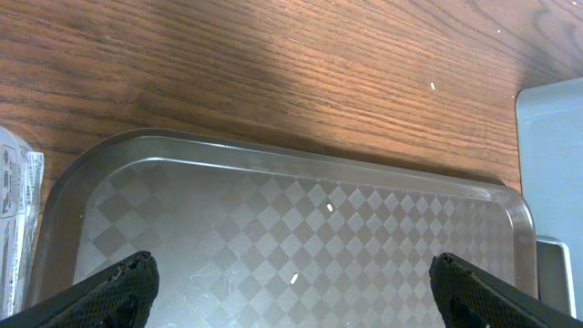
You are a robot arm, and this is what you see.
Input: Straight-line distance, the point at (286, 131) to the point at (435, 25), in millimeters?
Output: 205 millimeters.
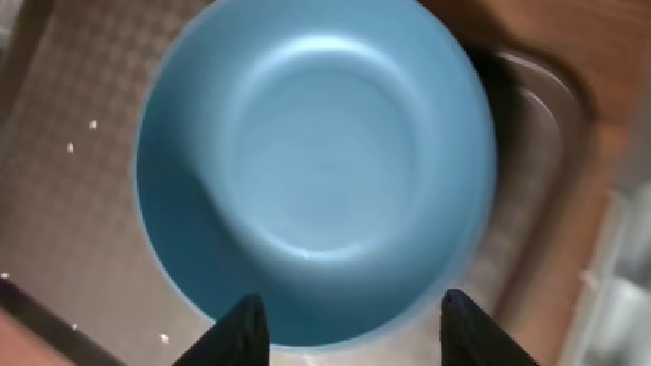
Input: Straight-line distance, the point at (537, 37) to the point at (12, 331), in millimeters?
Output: 426 millimeters.
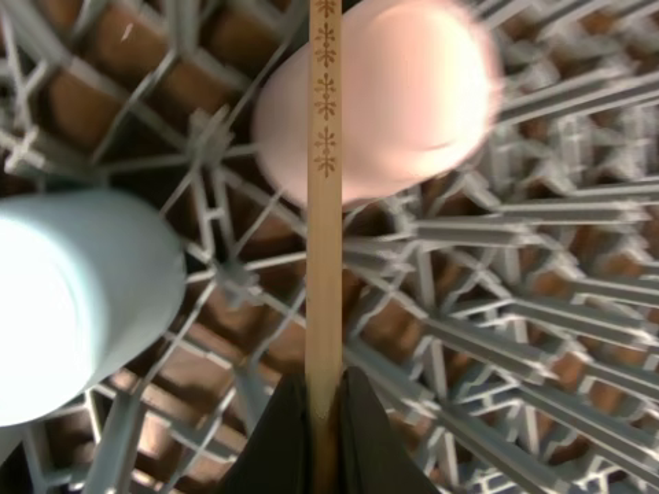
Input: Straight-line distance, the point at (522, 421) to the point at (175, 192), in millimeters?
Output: 233 millimeters.
